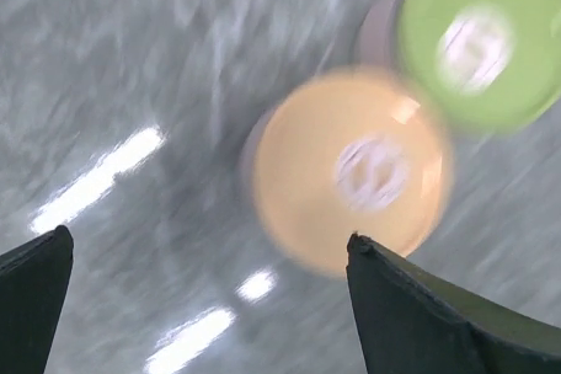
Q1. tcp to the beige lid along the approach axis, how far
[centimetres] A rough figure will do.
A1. 11

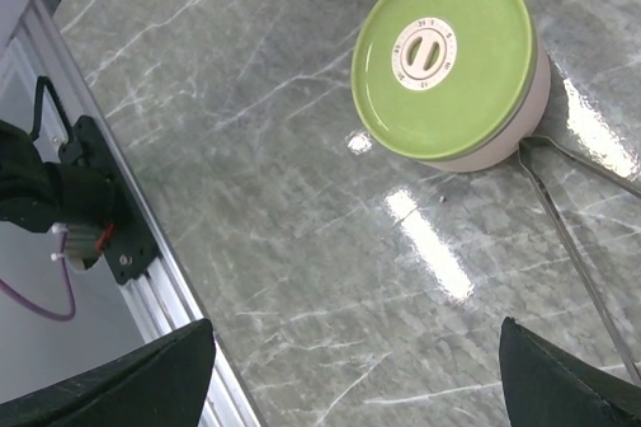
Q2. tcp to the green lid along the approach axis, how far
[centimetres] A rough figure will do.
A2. 21

